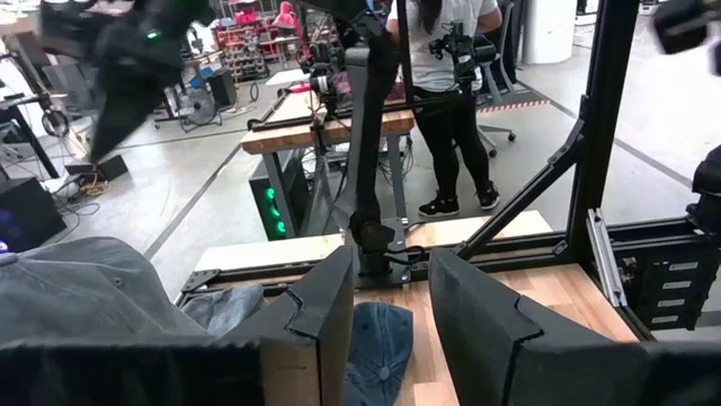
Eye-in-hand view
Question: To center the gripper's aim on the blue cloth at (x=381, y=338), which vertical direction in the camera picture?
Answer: Down

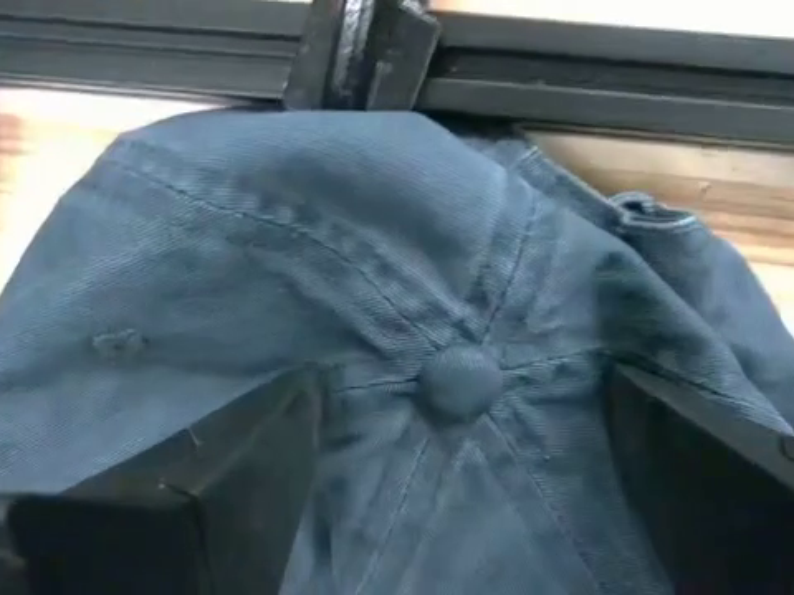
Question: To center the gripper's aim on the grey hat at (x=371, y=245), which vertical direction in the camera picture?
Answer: Up

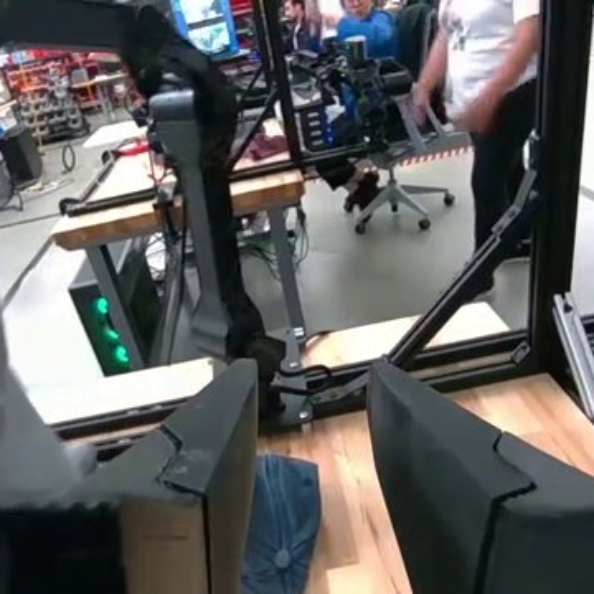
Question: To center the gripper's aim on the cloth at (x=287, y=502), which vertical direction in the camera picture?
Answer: Down

